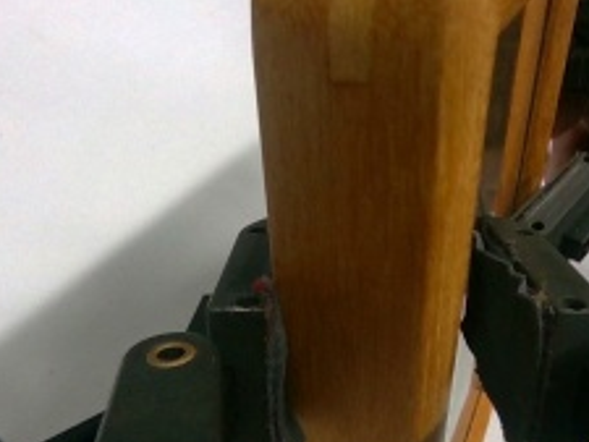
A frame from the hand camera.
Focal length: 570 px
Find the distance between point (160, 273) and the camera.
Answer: 22.0 cm
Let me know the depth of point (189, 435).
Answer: 5.8 cm
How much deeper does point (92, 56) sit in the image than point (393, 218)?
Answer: 23.8 cm
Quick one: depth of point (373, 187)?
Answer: 6.6 cm
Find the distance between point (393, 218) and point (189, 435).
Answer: 3.3 cm
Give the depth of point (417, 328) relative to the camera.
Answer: 7.3 cm
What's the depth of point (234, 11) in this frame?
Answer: 39.9 cm
